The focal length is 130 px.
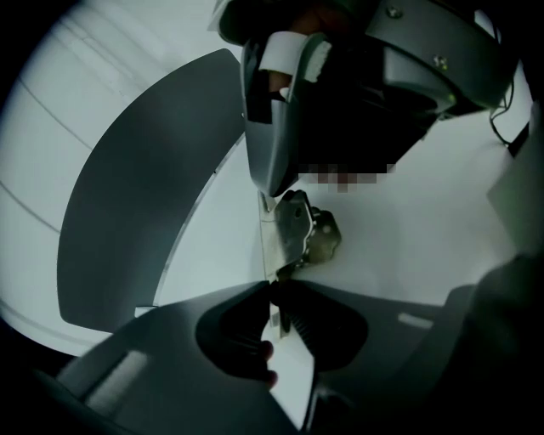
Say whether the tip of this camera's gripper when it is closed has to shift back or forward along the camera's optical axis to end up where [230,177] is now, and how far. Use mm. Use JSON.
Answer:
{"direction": "forward", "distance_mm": 152}

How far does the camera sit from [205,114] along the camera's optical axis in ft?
0.73

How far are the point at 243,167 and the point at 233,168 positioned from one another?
0.112ft

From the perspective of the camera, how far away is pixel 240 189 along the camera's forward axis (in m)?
0.23

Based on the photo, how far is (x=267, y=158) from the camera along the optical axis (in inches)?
2.82

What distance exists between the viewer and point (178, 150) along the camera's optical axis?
0.676 feet

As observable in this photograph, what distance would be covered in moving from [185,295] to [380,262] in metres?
0.30

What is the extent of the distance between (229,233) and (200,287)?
10.3 cm

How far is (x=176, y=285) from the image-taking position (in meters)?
0.20

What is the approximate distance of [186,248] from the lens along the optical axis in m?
0.23

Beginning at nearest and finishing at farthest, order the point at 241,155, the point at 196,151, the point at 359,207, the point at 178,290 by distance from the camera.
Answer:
1. the point at 359,207
2. the point at 178,290
3. the point at 196,151
4. the point at 241,155

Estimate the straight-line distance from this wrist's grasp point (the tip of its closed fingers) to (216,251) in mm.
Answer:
129

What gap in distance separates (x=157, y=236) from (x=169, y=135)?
20.4 cm

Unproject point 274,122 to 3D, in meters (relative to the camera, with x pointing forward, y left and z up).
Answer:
(0.053, 0.000, 0.046)

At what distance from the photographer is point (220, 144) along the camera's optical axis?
0.28 meters

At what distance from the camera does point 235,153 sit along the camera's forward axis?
11.99 inches

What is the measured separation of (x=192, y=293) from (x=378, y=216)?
304 millimetres

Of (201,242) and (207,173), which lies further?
(207,173)

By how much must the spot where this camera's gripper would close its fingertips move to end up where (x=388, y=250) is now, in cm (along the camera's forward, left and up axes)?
(0.8, -12.7, 1.6)

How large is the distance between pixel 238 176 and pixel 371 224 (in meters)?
0.24

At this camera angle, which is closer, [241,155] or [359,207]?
[359,207]

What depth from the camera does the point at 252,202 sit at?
19.9 cm

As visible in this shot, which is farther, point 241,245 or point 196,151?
point 196,151

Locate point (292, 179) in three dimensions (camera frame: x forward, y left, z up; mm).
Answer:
(86, -13, 27)

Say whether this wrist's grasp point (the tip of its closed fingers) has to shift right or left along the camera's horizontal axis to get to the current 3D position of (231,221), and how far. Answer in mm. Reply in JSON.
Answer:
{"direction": "left", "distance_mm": 76}

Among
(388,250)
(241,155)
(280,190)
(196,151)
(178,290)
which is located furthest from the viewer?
(241,155)

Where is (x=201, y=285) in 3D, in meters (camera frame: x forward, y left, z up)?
(0.177, 0.115, -0.108)
